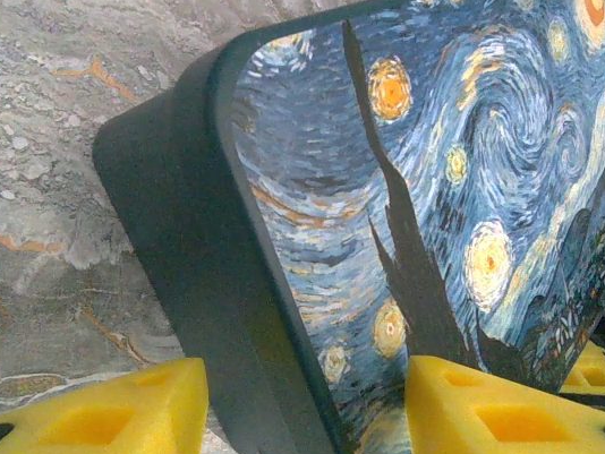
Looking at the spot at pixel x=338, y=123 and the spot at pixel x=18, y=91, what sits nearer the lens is the spot at pixel x=338, y=123.
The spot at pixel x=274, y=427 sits 0.10 m from the camera.
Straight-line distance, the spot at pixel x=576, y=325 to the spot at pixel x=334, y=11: 0.14 m.
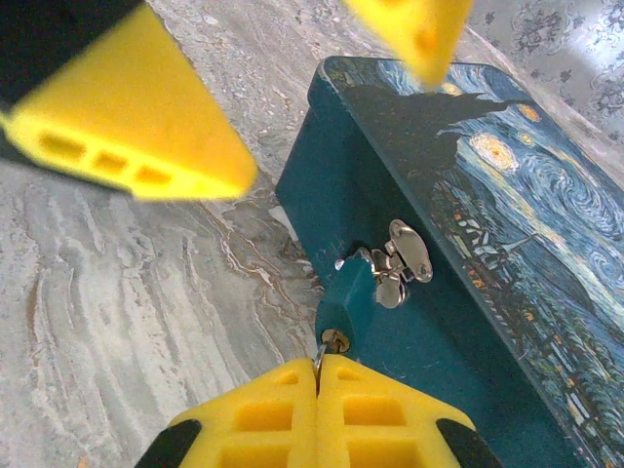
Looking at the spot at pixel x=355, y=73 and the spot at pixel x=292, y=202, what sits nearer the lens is the spot at pixel x=355, y=73.
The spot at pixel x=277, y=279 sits 0.17 m from the camera.
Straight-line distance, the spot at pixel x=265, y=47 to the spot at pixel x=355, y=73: 0.16 m.
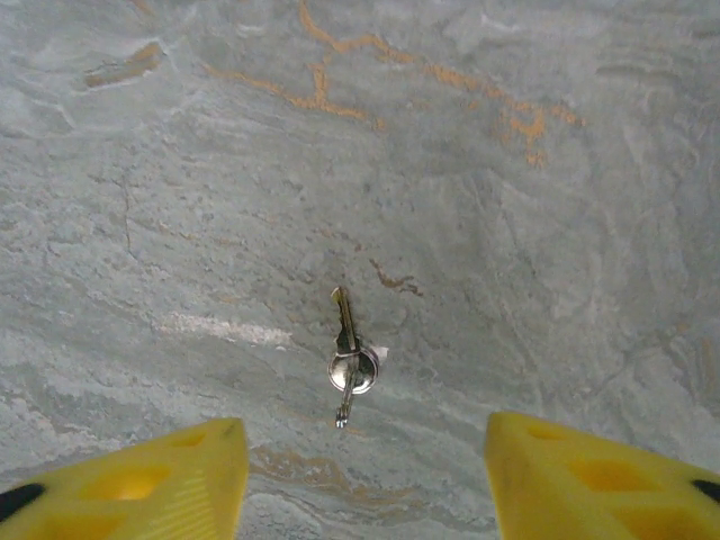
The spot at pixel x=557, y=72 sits 0.10 m from the camera.
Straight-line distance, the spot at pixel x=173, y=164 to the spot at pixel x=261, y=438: 0.08 m.
